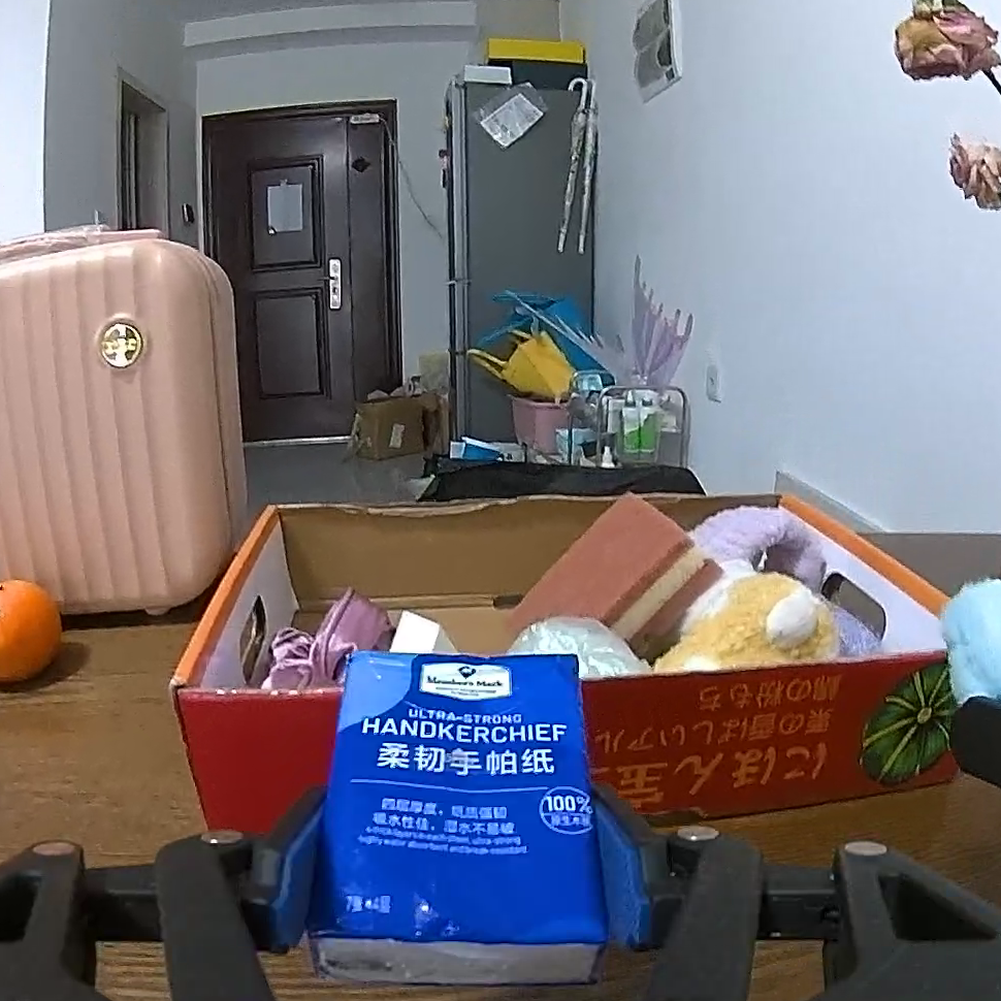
nearer the camera, the yellow plush at x=752, y=620 or the lilac plush at x=763, y=533: The yellow plush
nearer the camera, the blue tissue pack at x=463, y=801 or the orange at x=9, y=631: The blue tissue pack
nearer the camera, the brown table at x=56, y=749 or the box at x=727, y=739: The box
nearer the camera, the purple cloth at x=324, y=636 or the pink case at x=25, y=450: The purple cloth
true width of the blue tissue pack at x=463, y=801: 49 mm
depth reading for the sponge at x=634, y=558: 344 mm
